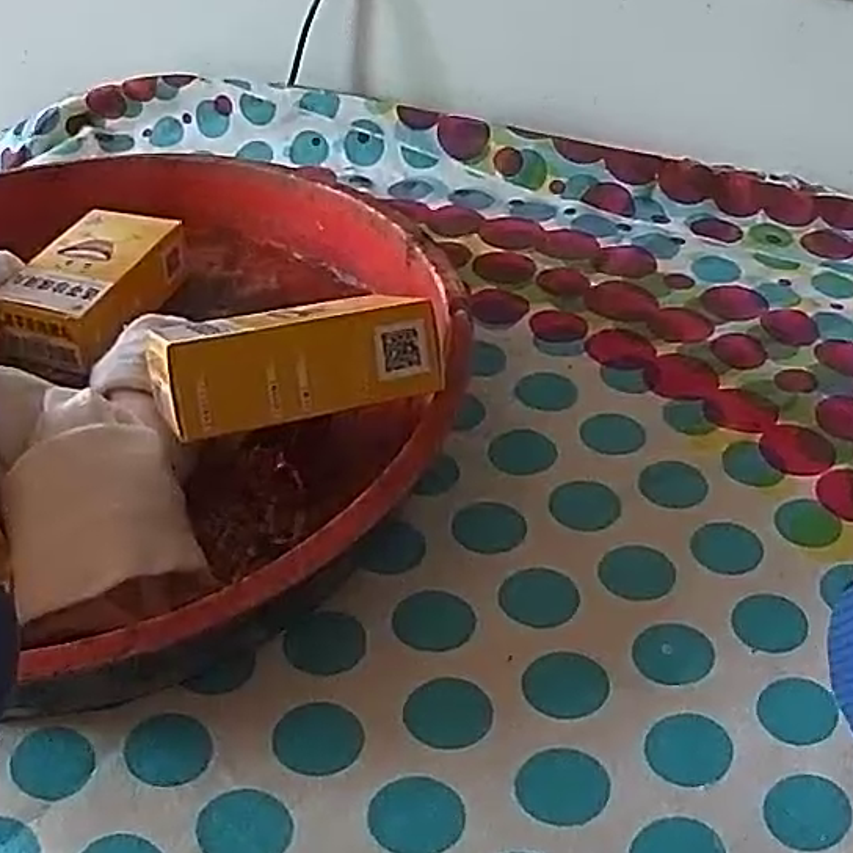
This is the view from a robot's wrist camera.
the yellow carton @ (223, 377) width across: 1.4 inches
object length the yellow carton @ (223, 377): 3.7 inches
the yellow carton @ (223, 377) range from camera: 11.4 inches
